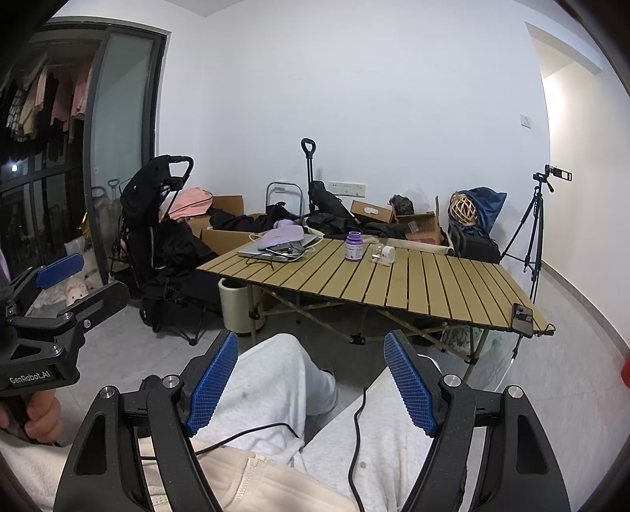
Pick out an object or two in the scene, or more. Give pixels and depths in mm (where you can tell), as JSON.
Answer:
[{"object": "purple-lidded bottle", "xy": [353, 246], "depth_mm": 855}, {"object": "black phone", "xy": [523, 315]}, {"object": "silver laptop", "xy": [252, 252], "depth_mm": 900}, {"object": "cable", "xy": [358, 433]}, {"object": "black stroller", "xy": [158, 221], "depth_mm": 1042}, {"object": "lilac pouch", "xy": [282, 238], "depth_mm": 934}]

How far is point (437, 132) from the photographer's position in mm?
1133

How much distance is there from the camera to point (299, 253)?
855 mm

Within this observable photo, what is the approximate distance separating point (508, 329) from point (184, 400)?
68.3cm

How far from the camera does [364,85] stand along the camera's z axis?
1168 millimetres

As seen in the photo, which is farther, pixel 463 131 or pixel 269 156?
pixel 269 156

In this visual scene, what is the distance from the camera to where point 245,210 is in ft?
6.077

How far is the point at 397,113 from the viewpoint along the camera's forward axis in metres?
1.176

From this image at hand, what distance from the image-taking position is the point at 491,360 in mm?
981

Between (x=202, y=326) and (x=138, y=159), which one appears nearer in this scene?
(x=202, y=326)

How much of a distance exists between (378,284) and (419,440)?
1.697ft

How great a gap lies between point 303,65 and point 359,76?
1.325 feet

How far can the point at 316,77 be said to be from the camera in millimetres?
1240

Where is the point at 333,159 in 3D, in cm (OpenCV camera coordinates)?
(14.2, -68.9, 144.7)

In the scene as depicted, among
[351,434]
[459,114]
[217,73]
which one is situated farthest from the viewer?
[217,73]

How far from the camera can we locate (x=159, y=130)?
1454mm

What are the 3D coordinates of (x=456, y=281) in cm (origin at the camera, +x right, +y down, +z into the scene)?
(48.9, 4.8, 71.5)

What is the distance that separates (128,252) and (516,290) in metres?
1.757
